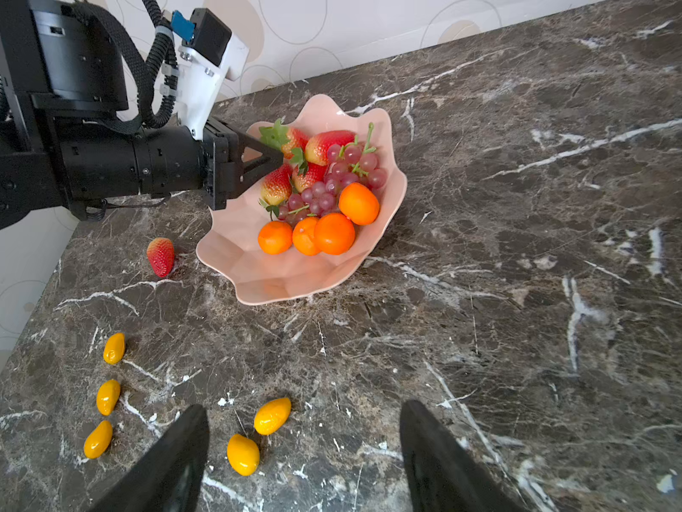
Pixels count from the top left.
- which direction does the fruit bowl at (286, 276) need to be dragged to reach the small oval yellow-orange fruit at (99, 440), right or left?
- left
- I need the small oval yellow-orange fruit at (99, 440) at the small oval yellow fruit at (244, 452). Do I move it left or right in the picture?
- right
- Vertically in the image, from the fruit bowl at (286, 276) to the small oval yellow fruit at (244, 452): up or down?
- down
- In the photo, compared with the small oval yellow-orange fruit at (99, 440), is the fruit bowl at (286, 276) down or up?
- up
- In the direction the gripper is pointing, would moving 30 centimeters take the fingertips beyond the small oval yellow-orange fruit at (99, 440)? Reply YES or NO.
- YES
- After the gripper moves 40 centimeters in its pointing direction, are the fingertips short of the point level with the fruit bowl at (286, 276)? Reply YES or NO.
- NO
